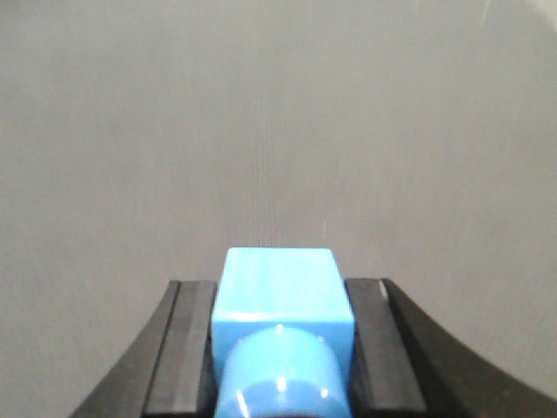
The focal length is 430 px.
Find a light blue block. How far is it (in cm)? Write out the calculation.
Location: (291, 287)
Edges: (212, 313), (353, 319)
Size in pixels = sqrt((353 - 212)^2 + (319 - 313)^2) = 141 px
Actual size: about 3.1 cm
Distance from the camera = focal length * actual size / size in pixels = 430 * 3.1 / 141 = 9.5 cm
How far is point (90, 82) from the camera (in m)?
0.515
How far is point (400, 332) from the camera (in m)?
0.095
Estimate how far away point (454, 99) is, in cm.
48.9
